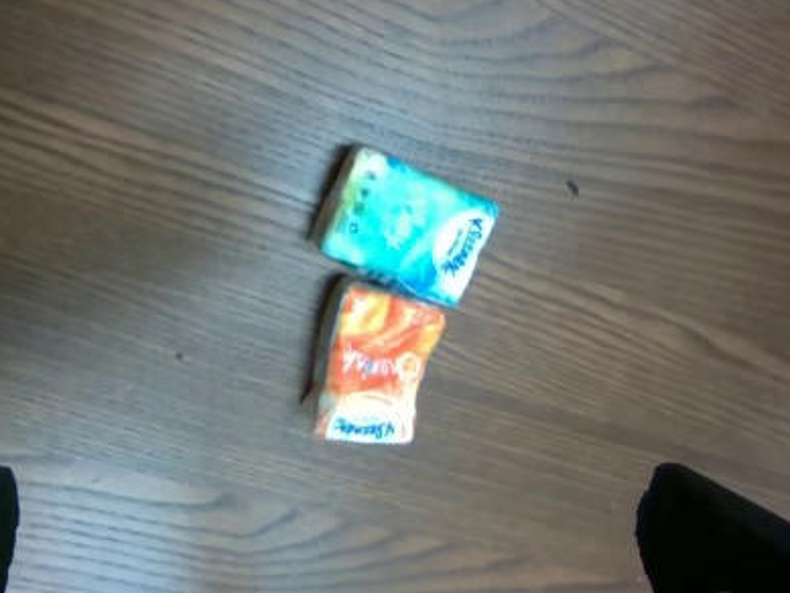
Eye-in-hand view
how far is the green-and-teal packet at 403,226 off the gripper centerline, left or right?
Right by 1.5in.

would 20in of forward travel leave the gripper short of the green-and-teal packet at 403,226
Nope.

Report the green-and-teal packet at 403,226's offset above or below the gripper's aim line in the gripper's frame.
Down by 1.8in.

